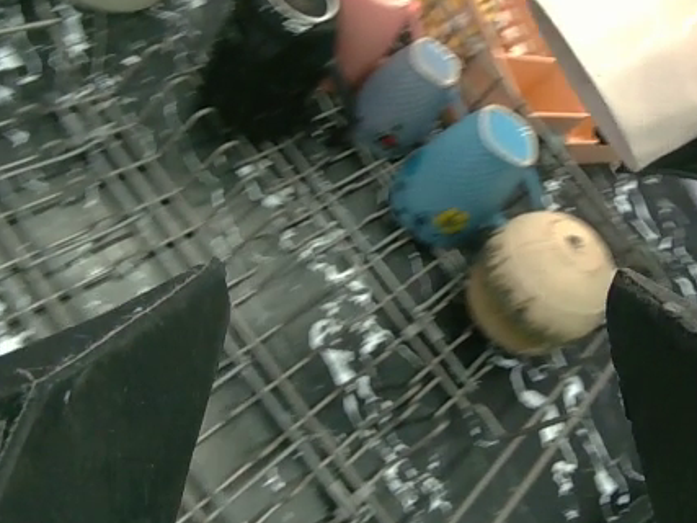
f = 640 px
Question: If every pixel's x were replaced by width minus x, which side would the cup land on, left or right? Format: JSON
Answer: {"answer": "left"}

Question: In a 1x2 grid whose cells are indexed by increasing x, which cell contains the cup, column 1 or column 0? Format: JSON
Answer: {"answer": "column 1"}

